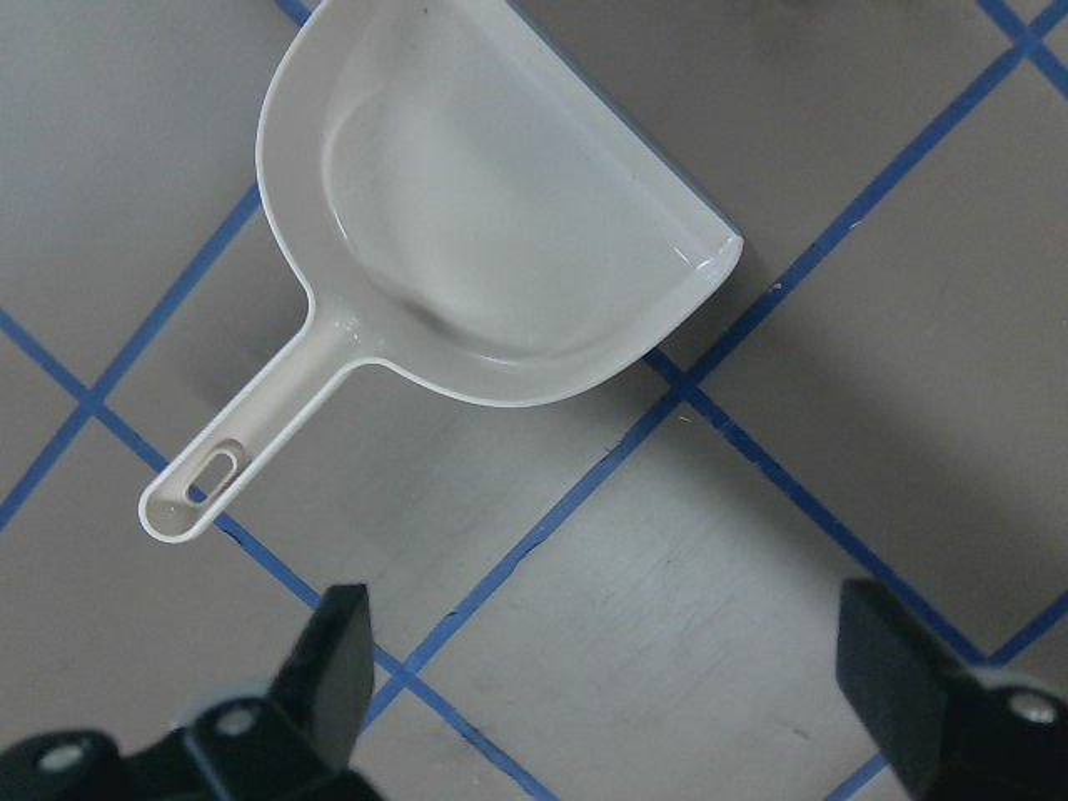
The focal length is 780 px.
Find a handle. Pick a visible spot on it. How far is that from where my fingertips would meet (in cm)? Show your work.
Where the fingertips would meet: pixel (604, 588), depth ≈ 15.9 cm
Handle: pixel (187, 496), depth ≈ 35.8 cm
Ahead = object depth - fingertip depth = 35.8 - 15.9 = 19.9 cm
Right of the fingertips ≈ -17.7 cm
Down from the fingertips ≈ 0.6 cm
Distance = sqrt(ahead^2 + right^2 + down^2) = sqrt(19.9^2 + (-17.7)^2 + 0.6^2) = 26.6 cm
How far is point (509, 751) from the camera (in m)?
0.467
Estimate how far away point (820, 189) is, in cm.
40.1
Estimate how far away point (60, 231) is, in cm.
42.6
